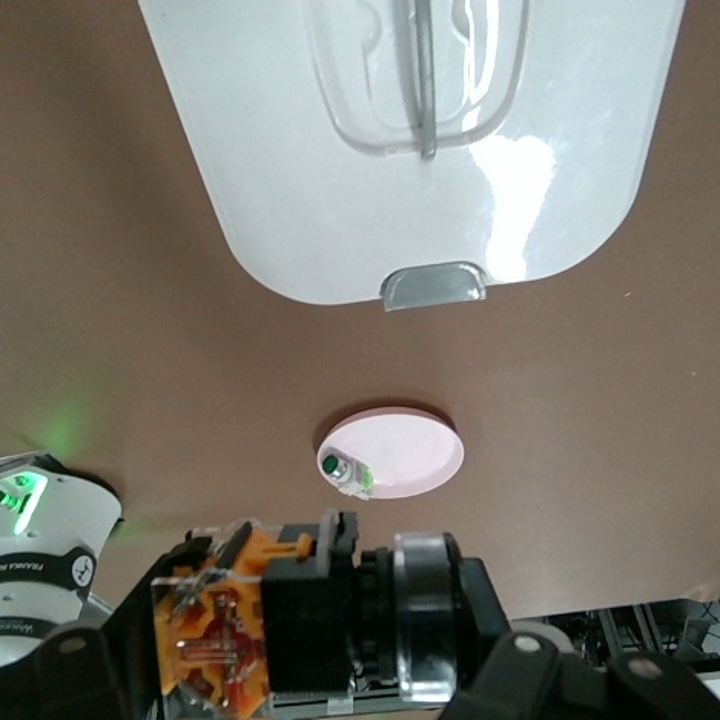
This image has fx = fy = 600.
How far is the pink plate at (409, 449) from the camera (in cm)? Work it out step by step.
Real size ~ 18.2 cm
Edge pixels: (318, 452), (462, 452)
Apparent size = 462 - 318 = 144 px
Depth = focal length * real size / apparent size = 600 * 18.2 / 144 = 75.8 cm
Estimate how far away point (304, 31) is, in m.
0.26
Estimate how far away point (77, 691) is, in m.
0.09
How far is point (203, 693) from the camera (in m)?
0.12
